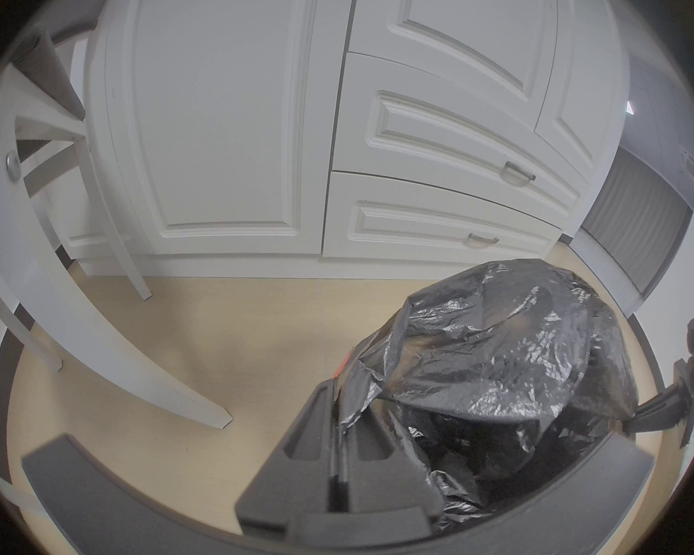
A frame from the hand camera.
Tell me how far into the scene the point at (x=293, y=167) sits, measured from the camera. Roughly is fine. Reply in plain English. The camera is 29 cm from the point at (x=293, y=167).
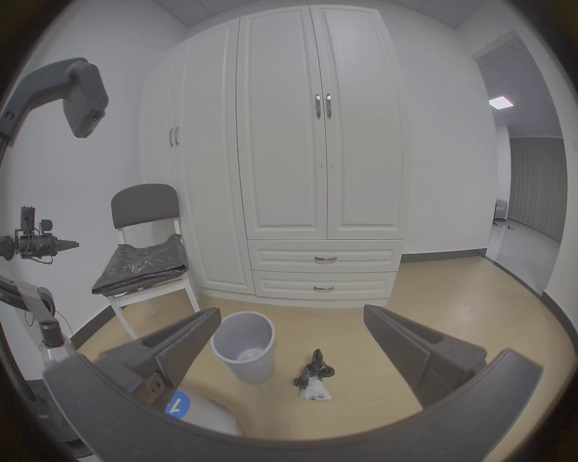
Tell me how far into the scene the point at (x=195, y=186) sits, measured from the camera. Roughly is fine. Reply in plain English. The camera is 74 cm from the point at (x=195, y=186).
